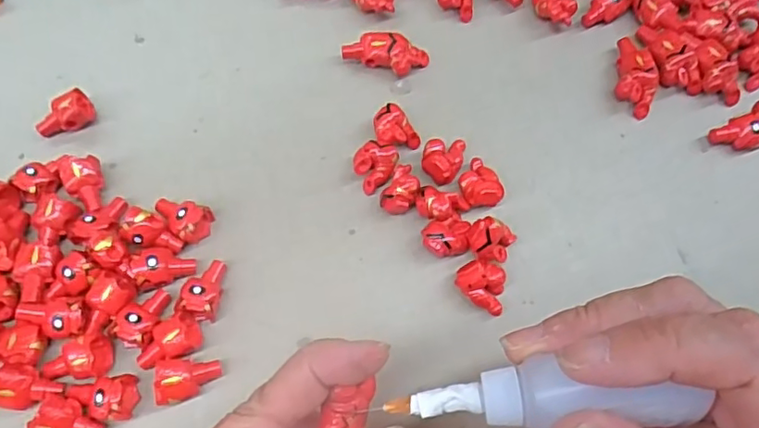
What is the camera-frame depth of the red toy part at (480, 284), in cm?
24.6
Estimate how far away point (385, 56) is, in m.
0.28
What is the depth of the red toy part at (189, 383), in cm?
22.7
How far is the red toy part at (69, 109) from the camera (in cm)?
27.2
